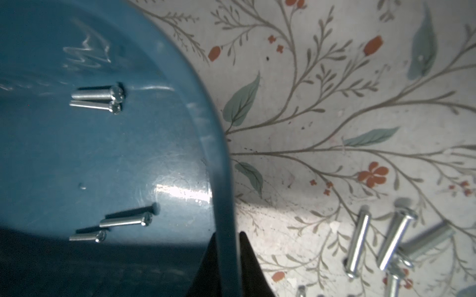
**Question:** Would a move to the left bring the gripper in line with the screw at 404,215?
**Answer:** No

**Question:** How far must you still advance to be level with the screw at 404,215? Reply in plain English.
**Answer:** The forward offset of the screw at 404,215 from the gripper's fingertips along the tool axis is 1.0 centimetres.

